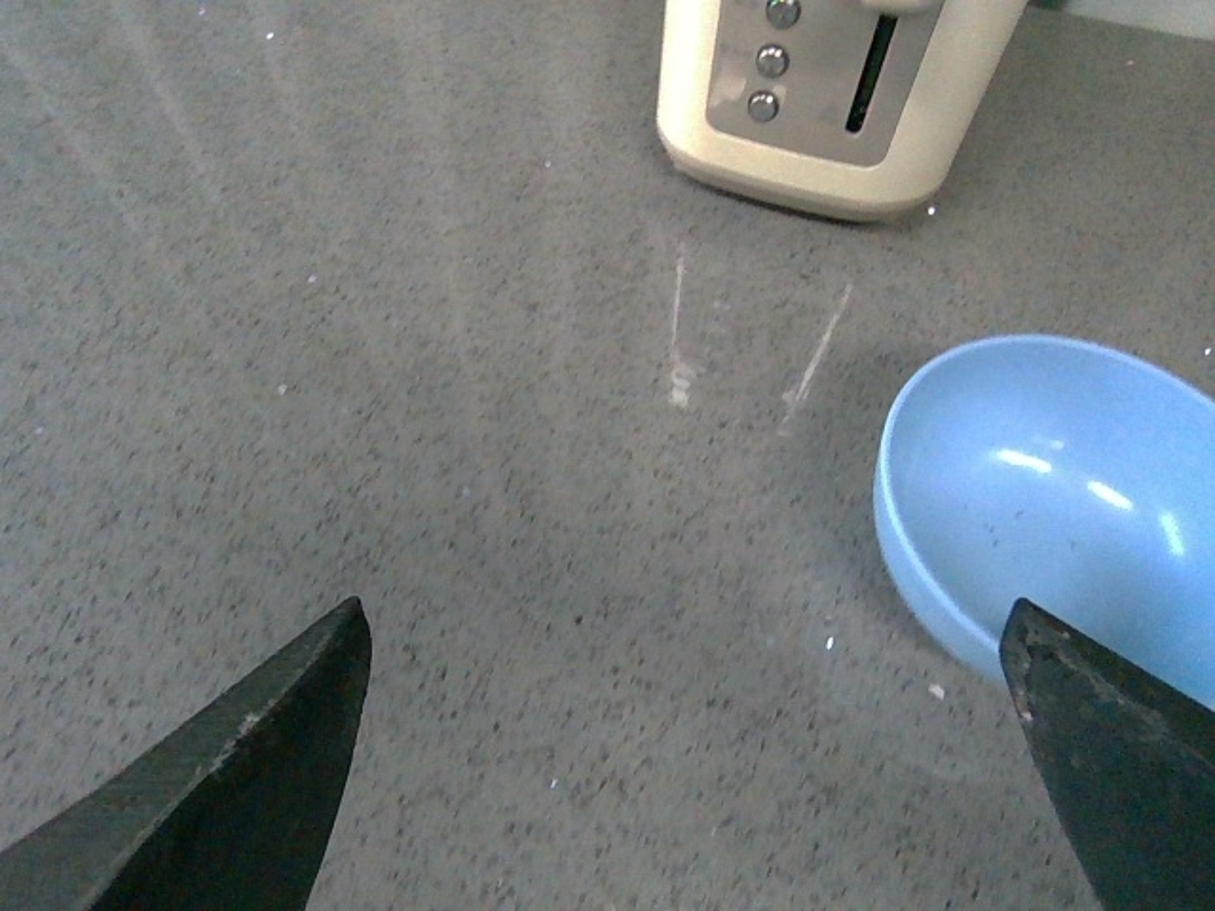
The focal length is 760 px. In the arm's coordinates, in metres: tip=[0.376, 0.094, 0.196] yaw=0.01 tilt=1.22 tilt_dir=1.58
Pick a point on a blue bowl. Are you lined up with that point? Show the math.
Blue bowl: pixel (1048, 464)
Going straight down, the gripper lands at: (620, 884)
Gap right in the picture ~ 0.172 m
Gap up in the picture ~ 0.147 m
Picture right, in the arm's axes = (cos(yaw), sin(yaw)) = (cos(0.01), sin(0.01)) = (1.000, 0.010)
Picture up, in the arm's axes = (-sin(yaw), cos(yaw)) = (-0.010, 1.000)
Move = gap right * picture right + gap up * picture up = 0.172 * (1.000, 0.010) + 0.147 * (-0.010, 1.000) = (0.171, 0.149) m
New position = tip + move = (0.376, 0.094) + (0.171, 0.149) = (0.547, 0.243) m
Length of the move = sqrt(0.171**2 + 0.149**2) = 0.227 m
Lined up (within 0.02 m)? 0.227 >= 0.02, so no
